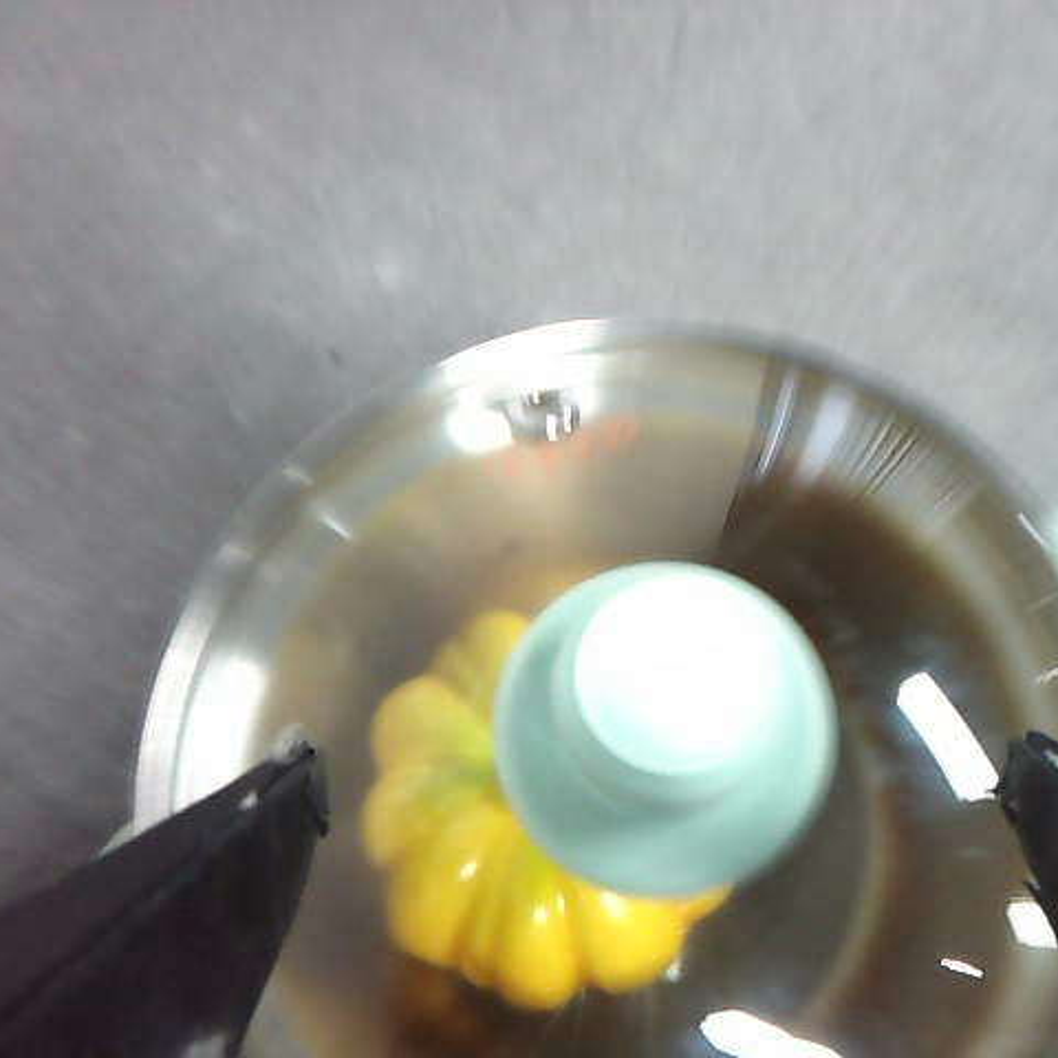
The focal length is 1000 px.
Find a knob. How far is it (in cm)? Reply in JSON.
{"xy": [664, 728], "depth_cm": 12.5}
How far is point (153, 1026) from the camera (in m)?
0.090
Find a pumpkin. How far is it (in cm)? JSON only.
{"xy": [466, 882], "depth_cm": 18.9}
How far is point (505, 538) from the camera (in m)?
0.193
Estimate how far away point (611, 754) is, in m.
0.126
